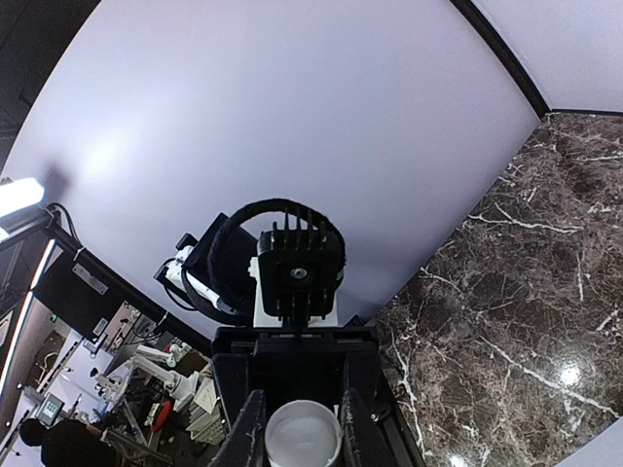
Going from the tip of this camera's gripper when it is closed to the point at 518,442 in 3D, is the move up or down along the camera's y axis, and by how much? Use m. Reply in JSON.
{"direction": "down", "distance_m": 0.206}

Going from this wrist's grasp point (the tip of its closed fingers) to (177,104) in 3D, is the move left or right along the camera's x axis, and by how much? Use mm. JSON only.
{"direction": "left", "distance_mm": 250}

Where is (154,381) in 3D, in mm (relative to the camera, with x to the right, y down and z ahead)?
(-1603, 1597, 3132)

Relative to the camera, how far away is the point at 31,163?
0.59 m

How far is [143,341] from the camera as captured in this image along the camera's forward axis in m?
0.85

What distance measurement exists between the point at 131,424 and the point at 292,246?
377.0 centimetres

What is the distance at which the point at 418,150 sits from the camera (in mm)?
681

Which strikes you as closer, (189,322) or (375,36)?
(375,36)

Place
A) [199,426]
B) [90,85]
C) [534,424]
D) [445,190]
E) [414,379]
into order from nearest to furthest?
[534,424]
[414,379]
[90,85]
[445,190]
[199,426]

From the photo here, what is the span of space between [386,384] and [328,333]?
449 mm

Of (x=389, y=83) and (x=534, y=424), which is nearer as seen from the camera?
(x=534, y=424)

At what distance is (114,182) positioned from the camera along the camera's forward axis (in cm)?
63.3

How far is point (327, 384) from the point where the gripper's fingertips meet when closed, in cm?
10.0

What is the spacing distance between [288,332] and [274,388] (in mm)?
36

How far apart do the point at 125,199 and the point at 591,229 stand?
2.874 feet

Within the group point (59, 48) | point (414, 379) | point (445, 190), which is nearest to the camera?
point (414, 379)

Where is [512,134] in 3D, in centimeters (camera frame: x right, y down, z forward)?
(52.2, -24.7, 69.2)

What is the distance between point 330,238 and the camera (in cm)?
14.3

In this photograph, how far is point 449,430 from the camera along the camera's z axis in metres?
0.39

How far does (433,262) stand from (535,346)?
335mm

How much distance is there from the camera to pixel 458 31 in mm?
612

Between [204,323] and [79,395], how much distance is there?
3252mm

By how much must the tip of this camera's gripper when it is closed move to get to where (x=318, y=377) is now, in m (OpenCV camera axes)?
(0.009, 0.032, 0.089)

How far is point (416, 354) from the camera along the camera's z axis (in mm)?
553

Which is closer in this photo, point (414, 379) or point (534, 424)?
point (534, 424)

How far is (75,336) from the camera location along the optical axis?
11.142 ft

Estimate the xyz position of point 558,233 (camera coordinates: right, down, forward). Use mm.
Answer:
(427, -2, 445)
